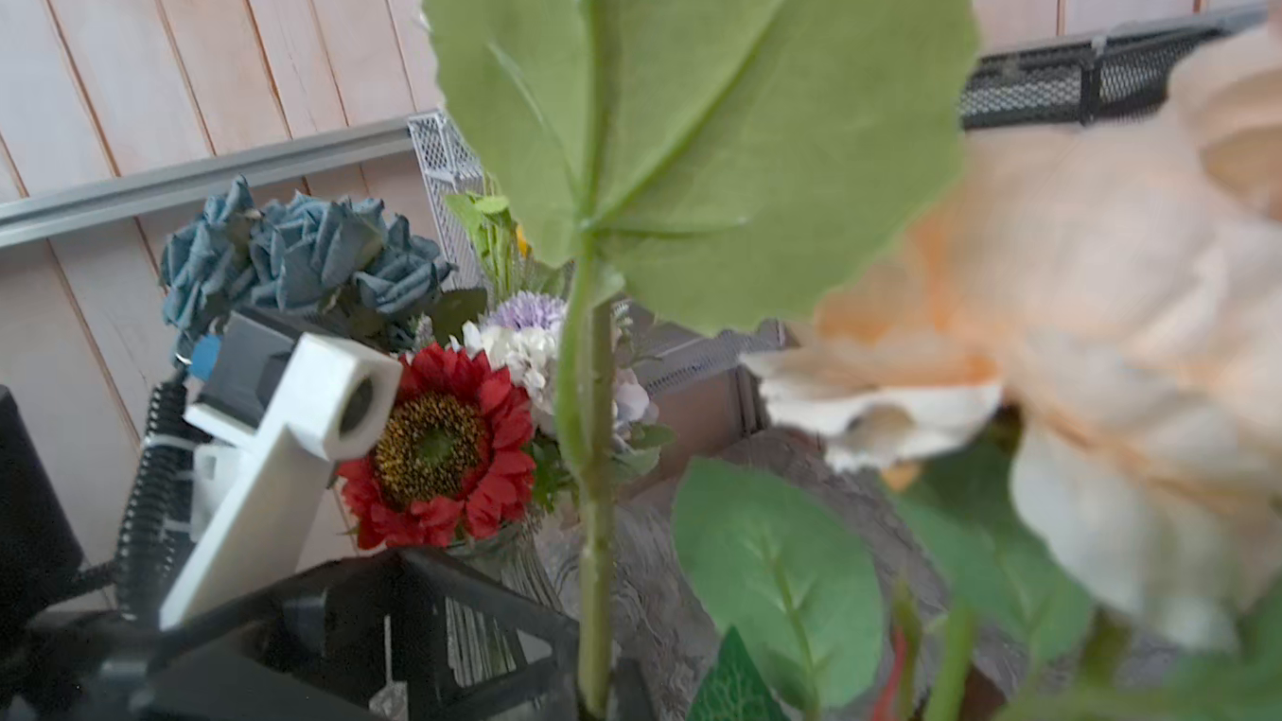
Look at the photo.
Which direction should a lid resting on the red sunflower be shifted in the image to cover the broad green leaf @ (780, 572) instead, right or left?
A) left B) right

B

If you cropped inward from the right edge of this photo, which would be cut off first, the broad green leaf or the red sunflower?
A) the broad green leaf B) the red sunflower

A

Would a stick that only spans the distance from the camera to the broad green leaf be long enough to touch the red sunflower from the camera?
A) no B) yes

A

